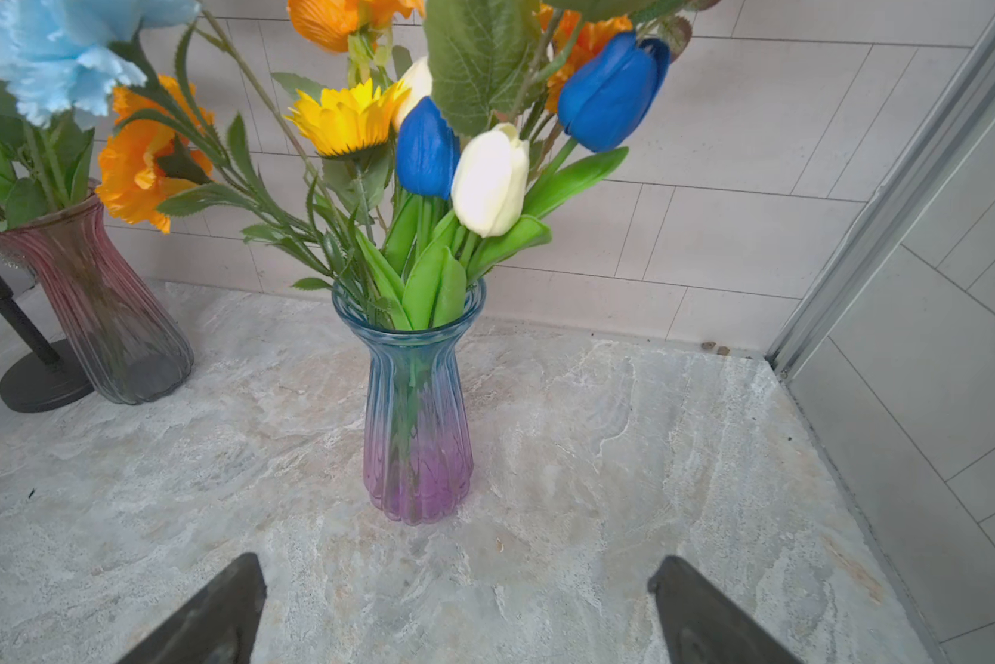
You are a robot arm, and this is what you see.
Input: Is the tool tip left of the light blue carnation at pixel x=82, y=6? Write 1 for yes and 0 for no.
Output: 0
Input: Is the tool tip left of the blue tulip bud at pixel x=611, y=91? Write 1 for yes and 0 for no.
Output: 1
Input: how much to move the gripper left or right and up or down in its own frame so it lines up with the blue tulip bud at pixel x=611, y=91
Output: 58 millimeters to the right / 98 millimeters up
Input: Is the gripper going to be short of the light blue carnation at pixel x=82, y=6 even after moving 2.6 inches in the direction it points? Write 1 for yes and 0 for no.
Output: 1
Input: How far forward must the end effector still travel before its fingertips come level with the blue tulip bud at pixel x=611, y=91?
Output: roughly 117 millimeters
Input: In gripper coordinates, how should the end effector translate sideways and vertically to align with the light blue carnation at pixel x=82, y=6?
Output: 126 millimeters to the left / 120 millimeters up
